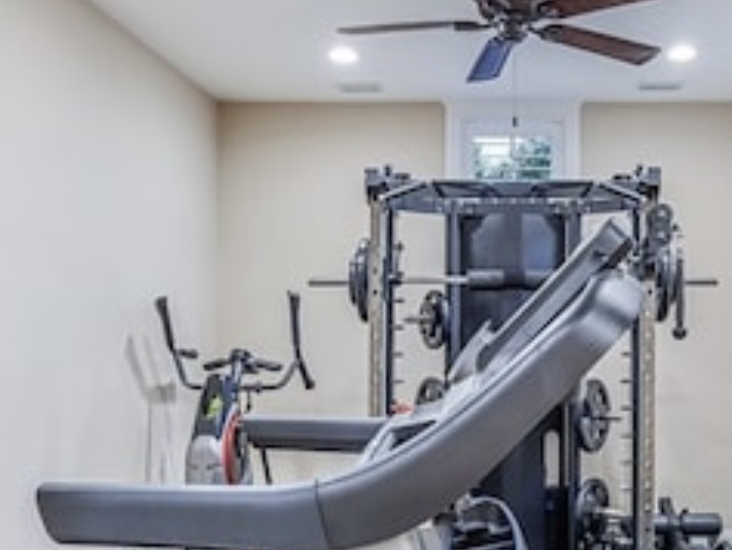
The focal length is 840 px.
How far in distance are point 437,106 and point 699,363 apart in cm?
209

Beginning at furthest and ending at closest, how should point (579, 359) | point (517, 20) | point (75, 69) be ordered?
point (75, 69) → point (517, 20) → point (579, 359)

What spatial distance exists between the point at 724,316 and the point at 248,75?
286 centimetres

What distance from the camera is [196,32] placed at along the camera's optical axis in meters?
3.88

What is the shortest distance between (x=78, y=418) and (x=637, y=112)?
10.7 feet

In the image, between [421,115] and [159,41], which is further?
[421,115]

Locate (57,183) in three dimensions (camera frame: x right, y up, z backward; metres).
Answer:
(-1.07, 0.31, -3.31)

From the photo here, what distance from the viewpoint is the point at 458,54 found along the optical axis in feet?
13.1

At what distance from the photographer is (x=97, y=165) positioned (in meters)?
3.62

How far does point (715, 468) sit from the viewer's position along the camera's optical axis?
14.6ft

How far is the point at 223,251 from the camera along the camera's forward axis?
5.04 metres

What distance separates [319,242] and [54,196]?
6.16 ft

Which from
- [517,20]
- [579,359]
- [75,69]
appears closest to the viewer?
[579,359]

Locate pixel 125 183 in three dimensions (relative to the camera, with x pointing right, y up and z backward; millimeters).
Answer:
(-979, 372, -3859)

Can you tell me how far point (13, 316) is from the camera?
3.01m

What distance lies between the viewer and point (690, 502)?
4.47m

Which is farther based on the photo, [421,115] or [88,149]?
[421,115]

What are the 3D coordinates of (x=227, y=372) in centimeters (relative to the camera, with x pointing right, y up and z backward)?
(-58, -44, -388)

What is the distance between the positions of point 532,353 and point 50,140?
2.67 meters

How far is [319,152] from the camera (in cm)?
499

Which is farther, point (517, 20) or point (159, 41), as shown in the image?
point (159, 41)

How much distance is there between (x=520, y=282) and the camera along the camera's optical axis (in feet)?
13.0

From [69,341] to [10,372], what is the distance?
1.31 ft
